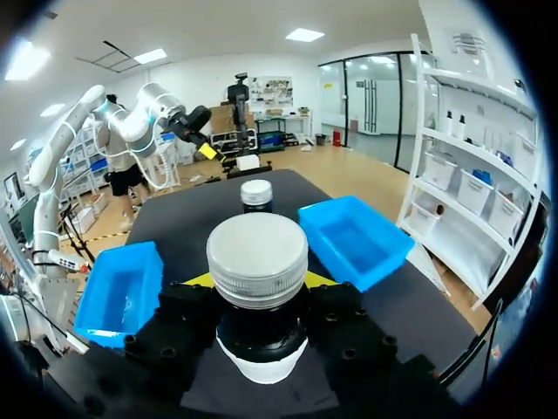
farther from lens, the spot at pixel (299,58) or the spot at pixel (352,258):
the spot at pixel (299,58)
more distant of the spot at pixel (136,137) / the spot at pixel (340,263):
the spot at pixel (136,137)
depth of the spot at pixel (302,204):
574 millimetres
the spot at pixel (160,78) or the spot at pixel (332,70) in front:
the spot at pixel (160,78)
